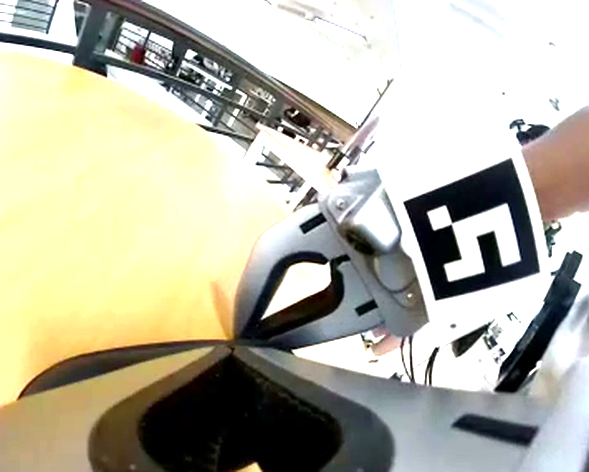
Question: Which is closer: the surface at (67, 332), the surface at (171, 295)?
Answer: Closer: the surface at (67, 332)

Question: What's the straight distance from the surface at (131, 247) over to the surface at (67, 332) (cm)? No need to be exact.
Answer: Close to 9 centimeters.

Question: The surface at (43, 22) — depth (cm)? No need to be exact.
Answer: Close to 231 centimeters.

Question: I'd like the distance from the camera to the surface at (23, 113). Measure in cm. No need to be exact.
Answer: Somewhere near 18 centimeters.

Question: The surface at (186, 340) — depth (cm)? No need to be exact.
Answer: About 16 centimeters from the camera.

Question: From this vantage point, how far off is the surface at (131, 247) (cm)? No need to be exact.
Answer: It's about 18 centimeters away.

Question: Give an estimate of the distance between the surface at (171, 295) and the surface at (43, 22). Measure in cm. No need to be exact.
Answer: Somewhere around 666 centimeters.

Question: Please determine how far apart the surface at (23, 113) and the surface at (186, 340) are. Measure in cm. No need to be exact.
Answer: The distance is about 35 centimeters.

